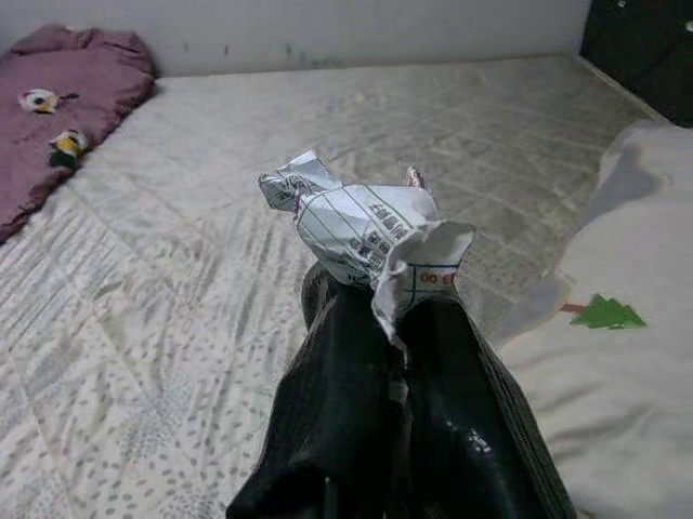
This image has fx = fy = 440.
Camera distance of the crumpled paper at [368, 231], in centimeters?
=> Somewhere near 6.9 centimeters.
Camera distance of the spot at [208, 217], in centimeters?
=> Close to 72.2 centimeters.
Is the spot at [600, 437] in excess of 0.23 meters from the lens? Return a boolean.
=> True
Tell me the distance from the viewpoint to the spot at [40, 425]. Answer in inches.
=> That's 17.7 inches.
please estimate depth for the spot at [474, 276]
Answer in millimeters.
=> I'd say 580 millimeters.
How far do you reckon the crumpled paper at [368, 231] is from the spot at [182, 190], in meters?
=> roughly 0.796 meters
